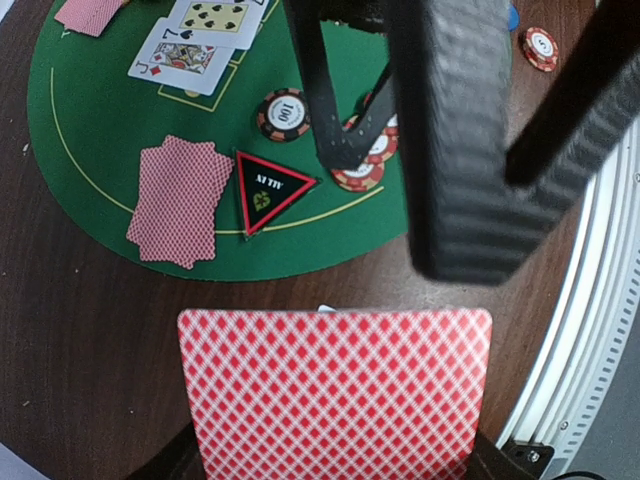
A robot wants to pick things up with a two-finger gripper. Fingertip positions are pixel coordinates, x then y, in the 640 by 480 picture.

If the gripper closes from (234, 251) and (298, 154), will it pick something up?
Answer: Yes

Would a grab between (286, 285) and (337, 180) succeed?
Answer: No

